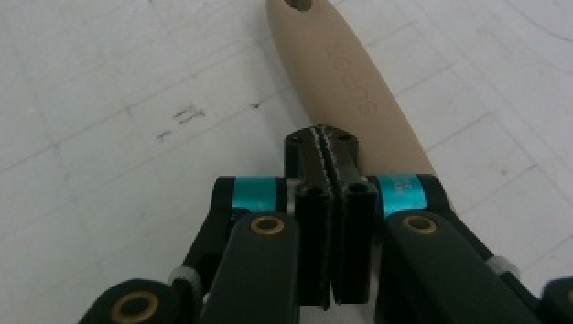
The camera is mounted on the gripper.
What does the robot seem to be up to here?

It seems to be reaching for or handling a beige object with a handle-like shape.

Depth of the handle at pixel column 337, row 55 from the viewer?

The handle at pixel column 337, row 55 sits about 9.9cm away.

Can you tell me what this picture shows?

A black robotic gripper with teal bands is over a pale, marked surface, with a smooth beige handle-like object that has a hole near its end lying behind it.

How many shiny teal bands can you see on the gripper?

There are two shiny teal bands, one on each side.

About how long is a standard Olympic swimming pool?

50 metres

